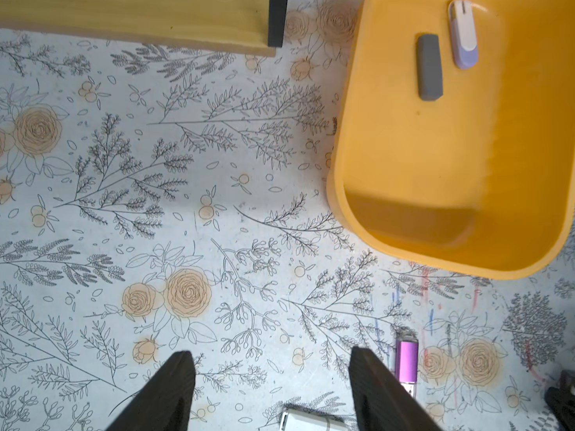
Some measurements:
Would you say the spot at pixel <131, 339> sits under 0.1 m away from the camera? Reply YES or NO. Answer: NO
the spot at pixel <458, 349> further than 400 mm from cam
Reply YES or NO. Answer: NO
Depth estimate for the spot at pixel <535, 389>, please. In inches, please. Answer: 10.1
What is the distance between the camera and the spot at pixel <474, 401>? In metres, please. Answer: 0.249
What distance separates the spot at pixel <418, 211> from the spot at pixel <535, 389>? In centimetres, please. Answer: 18.3
